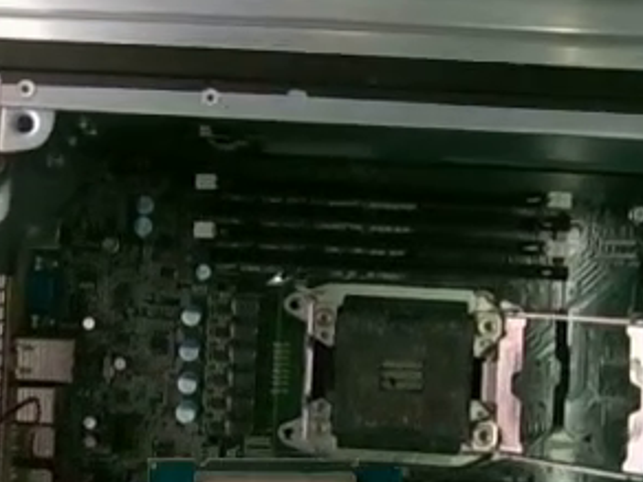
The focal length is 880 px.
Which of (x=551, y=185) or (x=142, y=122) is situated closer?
(x=142, y=122)

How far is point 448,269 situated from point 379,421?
71 mm

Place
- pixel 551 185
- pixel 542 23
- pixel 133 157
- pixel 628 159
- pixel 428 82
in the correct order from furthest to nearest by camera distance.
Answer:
pixel 542 23
pixel 551 185
pixel 133 157
pixel 628 159
pixel 428 82

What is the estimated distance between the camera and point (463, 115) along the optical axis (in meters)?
0.24

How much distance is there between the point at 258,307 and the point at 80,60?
173 mm

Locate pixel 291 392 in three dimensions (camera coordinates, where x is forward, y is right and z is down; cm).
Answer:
(37.8, -1.3, 6.5)

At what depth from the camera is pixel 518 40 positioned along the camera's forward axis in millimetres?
419

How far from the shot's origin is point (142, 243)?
37.4cm

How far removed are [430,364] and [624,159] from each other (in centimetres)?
12.0

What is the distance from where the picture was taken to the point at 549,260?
0.39m

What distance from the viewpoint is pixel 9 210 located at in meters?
0.24

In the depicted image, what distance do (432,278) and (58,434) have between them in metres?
0.17

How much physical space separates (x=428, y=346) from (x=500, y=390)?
35mm

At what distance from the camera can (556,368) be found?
0.38m

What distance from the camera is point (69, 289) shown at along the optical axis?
0.37m

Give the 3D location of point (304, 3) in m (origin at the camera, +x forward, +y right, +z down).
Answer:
(0.409, -0.008, -0.111)

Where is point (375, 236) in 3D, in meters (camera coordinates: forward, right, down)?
(0.383, 0.022, -0.002)

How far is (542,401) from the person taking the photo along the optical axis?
1.254 ft

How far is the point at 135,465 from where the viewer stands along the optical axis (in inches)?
14.64

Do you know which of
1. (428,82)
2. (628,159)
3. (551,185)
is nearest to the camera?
(428,82)

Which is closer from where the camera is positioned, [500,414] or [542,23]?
[500,414]

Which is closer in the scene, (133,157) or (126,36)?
(133,157)

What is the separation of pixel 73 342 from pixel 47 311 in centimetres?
2.9
